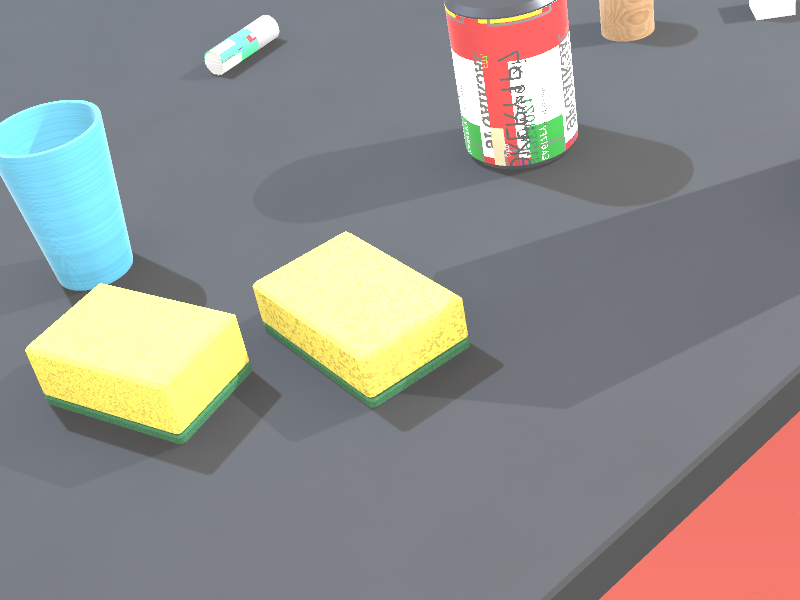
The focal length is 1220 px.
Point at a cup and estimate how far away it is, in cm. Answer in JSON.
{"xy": [67, 190], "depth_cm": 70.1}
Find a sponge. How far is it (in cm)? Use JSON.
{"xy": [362, 317], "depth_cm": 62.3}
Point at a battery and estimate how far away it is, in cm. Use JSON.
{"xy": [241, 45], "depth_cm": 97.5}
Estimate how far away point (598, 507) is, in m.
0.54
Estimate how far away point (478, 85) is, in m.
0.75
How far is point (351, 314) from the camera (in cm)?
62.6
